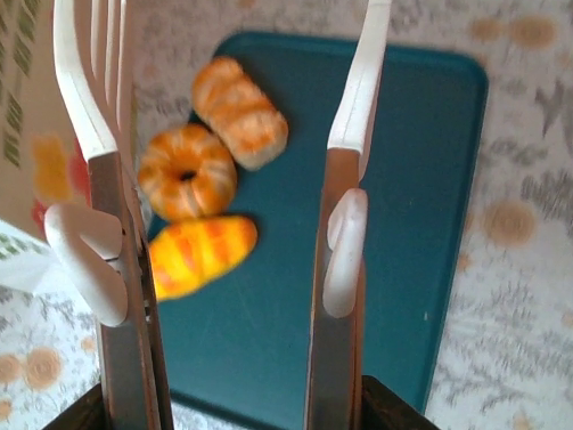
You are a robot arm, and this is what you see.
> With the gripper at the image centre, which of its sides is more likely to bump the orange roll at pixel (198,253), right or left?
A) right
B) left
B
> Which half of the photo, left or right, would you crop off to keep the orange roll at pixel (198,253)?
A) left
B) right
B
